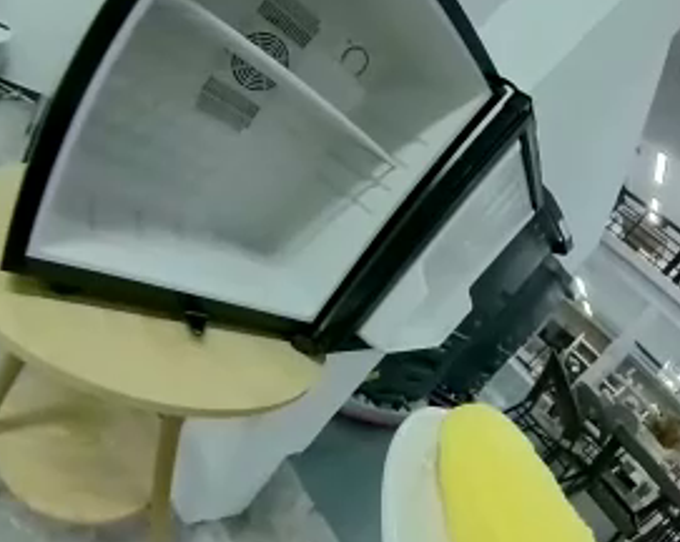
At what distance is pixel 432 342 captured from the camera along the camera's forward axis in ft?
2.655

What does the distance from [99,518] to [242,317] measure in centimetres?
46.8

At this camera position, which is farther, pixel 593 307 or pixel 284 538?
pixel 593 307

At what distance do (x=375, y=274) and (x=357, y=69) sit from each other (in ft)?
1.125

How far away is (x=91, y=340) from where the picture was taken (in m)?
0.360

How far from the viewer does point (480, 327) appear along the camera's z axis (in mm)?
1421

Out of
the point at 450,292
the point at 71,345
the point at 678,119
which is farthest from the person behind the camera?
the point at 678,119

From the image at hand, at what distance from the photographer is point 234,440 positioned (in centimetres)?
83.3

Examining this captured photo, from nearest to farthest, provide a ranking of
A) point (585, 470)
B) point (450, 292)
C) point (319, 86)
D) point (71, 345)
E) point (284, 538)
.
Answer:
point (71, 345)
point (319, 86)
point (450, 292)
point (284, 538)
point (585, 470)

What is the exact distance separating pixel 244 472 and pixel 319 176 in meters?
0.741

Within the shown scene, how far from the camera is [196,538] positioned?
864 mm

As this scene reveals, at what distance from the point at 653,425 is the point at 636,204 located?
16.010 feet

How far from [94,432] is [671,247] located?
667.5 centimetres

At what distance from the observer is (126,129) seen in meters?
0.512

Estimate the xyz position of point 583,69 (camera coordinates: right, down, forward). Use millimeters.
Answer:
(456, -433, 663)

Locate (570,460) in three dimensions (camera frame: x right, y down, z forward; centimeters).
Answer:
(117.6, 92.3, 153.0)

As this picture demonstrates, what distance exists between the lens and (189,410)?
35.8cm

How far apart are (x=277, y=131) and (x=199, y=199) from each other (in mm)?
161

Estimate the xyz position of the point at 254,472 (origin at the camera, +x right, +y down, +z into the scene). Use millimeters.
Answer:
(-245, 524, 915)

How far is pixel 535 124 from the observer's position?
511mm

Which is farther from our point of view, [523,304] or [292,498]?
[523,304]

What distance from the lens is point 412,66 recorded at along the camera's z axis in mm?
585

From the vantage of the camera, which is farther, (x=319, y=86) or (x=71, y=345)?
(x=319, y=86)
